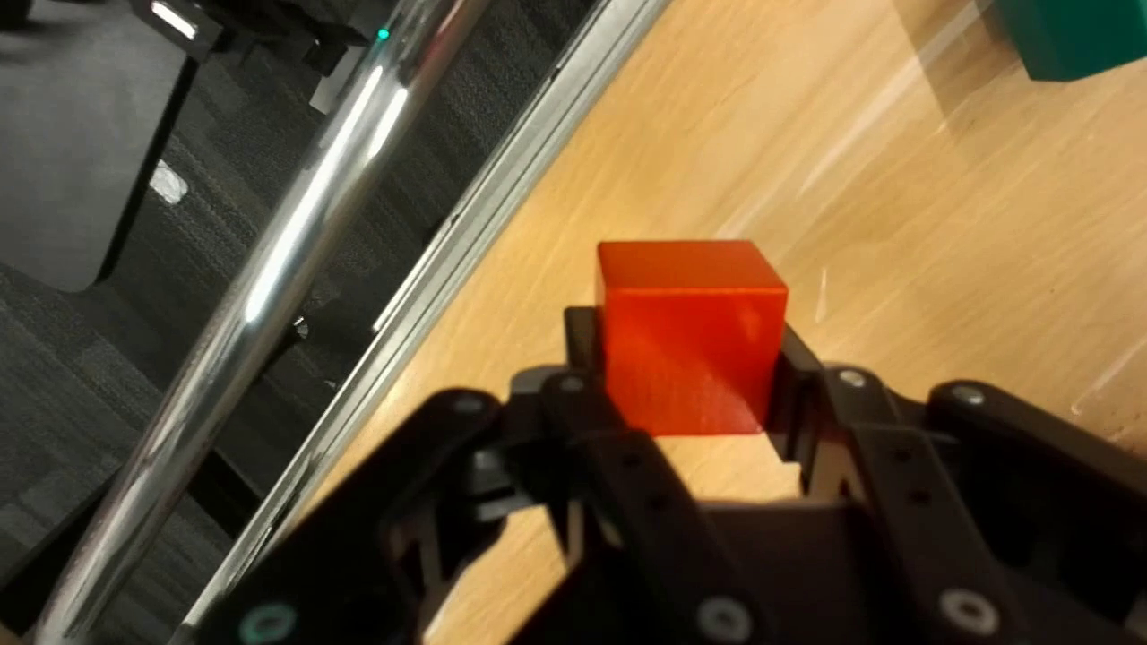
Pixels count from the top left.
Grasp planning: width of the red block? Give it in cm.

3.9 centimeters

